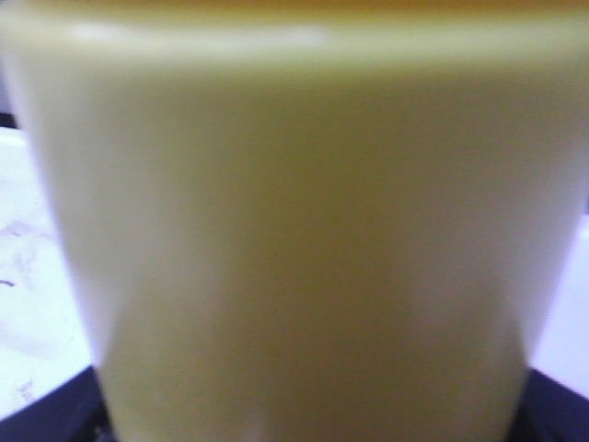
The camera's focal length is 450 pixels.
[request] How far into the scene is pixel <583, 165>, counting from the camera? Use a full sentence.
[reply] The camera is separated from pixel <583, 165> by 14.3 cm.
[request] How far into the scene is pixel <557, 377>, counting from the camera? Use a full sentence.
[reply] The camera is separated from pixel <557, 377> by 18.1 cm.
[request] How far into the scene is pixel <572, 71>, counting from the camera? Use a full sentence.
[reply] The camera is separated from pixel <572, 71> by 7.6 cm.
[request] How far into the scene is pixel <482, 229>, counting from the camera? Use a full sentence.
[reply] The camera is separated from pixel <482, 229> by 6.9 cm.
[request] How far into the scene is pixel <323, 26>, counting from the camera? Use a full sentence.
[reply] The camera is separated from pixel <323, 26> by 7.3 cm.
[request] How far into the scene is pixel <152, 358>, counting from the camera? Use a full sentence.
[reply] The camera is separated from pixel <152, 358> by 10.0 cm.
